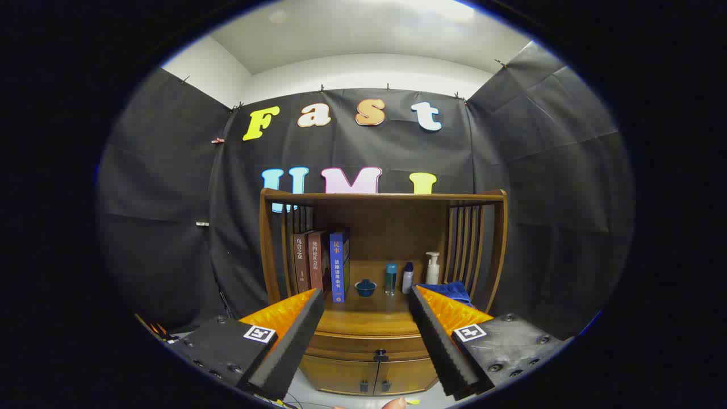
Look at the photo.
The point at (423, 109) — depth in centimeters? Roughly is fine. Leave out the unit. 116
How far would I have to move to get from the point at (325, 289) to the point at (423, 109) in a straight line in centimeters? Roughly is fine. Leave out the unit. 144
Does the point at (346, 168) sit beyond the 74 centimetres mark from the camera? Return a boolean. True
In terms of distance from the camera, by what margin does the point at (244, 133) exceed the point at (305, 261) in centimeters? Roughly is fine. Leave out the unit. 58
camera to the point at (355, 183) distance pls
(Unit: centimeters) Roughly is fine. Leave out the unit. 106
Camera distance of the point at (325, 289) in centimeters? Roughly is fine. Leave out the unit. 55
